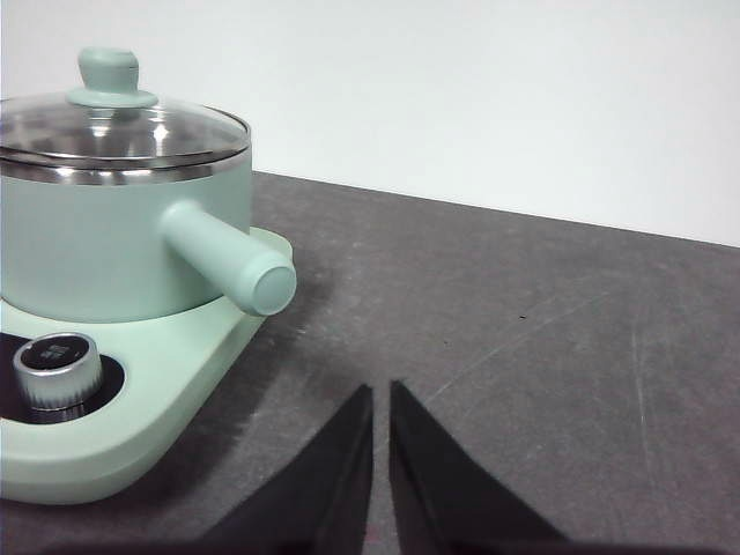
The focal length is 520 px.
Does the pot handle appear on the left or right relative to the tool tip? Left
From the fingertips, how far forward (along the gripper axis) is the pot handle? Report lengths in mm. 123 mm
